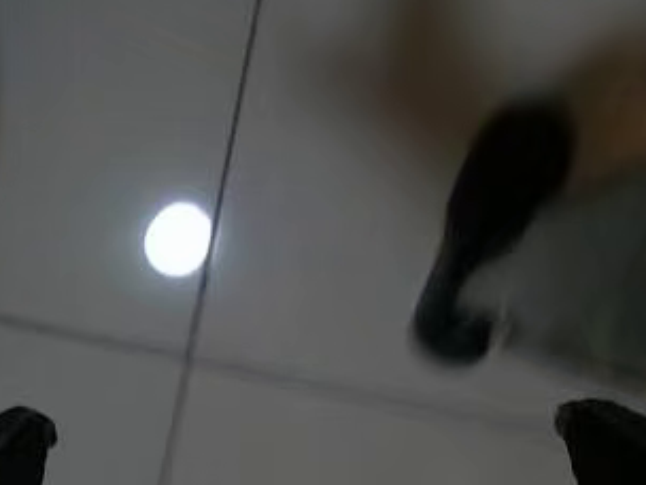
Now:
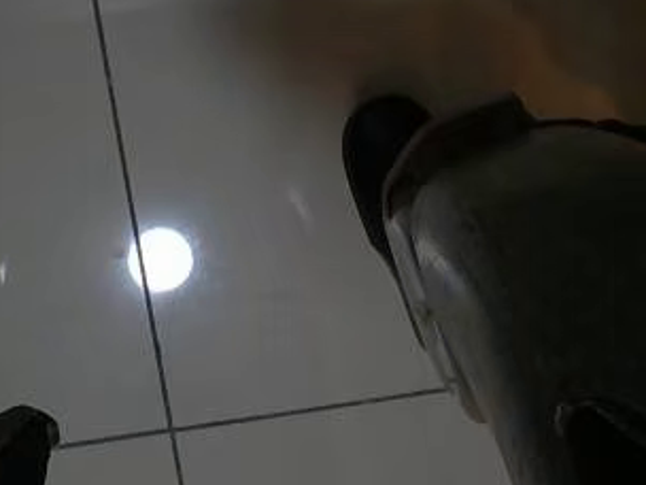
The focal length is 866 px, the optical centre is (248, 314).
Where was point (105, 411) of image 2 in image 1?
[134, 318]
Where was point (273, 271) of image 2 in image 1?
[336, 246]
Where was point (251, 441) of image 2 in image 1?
[256, 396]
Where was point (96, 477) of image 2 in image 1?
[102, 376]
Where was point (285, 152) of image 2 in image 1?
[389, 142]
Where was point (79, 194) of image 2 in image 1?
[189, 110]
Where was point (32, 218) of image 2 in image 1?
[138, 116]
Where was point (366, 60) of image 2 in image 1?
[492, 86]
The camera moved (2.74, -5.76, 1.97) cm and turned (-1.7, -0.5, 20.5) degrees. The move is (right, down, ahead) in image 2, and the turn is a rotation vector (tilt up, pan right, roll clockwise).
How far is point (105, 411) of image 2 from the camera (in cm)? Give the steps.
Match in image 1: (134, 318)
Lens distortion: small
Without the rotation = (134, 318) rotated by (1.7, 0.5, -20.5) degrees = (146, 331)
Disparity in y = 331 - 411 = -80 px
Pixels from centre = 331 - 314 = 17 px
Depth = (focal length * move down - pixels from centre * move ahead) / disparity = (866 * (-5.76) - 17 * 1.97) / (-80) = (-4988.16 - 33.49) / (-80) = -5021.65 / (-80) = 62.8 cm
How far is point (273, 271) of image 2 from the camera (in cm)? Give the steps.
Match in image 1: (336, 246)
Lens distortion: small
Without the rotation = (336, 246) rotated by (1.7, 0.5, -20.5) degrees = (310, 193)
Disparity in y = 193 - 271 = -78 px
Pixels from centre = 193 - 314 = -121 px
Depth = (focal length * move down - pixels from centre * move ahead) / disparity = (866 * (-5.76) - (-121) * 1.97) / (-78) = (-4988.16 - (-238.37)) / (-78) = -4749.79 / (-78) = 60.9 cm
